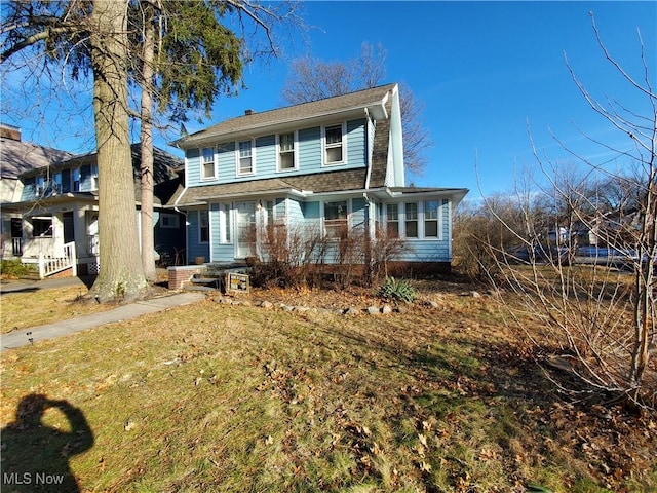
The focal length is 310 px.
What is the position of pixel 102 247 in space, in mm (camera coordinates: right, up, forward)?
(-5877, -13, 8102)

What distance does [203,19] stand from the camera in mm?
11359

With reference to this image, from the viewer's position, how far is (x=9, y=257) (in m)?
17.1

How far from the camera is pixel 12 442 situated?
281 cm

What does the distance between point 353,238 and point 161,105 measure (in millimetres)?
6666

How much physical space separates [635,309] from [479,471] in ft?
5.99

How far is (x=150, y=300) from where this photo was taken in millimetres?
8266

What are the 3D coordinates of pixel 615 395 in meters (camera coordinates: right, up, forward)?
(2.64, -1.38, 2.87)

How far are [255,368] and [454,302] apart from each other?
5189 mm

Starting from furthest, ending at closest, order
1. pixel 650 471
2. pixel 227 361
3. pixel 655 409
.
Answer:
pixel 227 361
pixel 655 409
pixel 650 471

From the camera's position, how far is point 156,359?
4.44 m

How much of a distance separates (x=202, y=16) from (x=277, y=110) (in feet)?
18.3

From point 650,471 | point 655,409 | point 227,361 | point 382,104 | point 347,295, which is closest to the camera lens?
point 650,471

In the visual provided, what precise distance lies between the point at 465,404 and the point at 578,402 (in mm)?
1048

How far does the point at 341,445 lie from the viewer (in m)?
2.63

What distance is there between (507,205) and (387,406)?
7413 millimetres

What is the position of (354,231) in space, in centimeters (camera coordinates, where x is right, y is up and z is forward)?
(71, 40, 841)

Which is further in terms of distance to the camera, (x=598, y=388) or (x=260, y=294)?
(x=260, y=294)

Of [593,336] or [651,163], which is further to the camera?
[593,336]

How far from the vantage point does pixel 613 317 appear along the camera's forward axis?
153 inches

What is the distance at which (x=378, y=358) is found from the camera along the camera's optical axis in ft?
14.0

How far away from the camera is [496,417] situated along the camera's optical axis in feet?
9.52
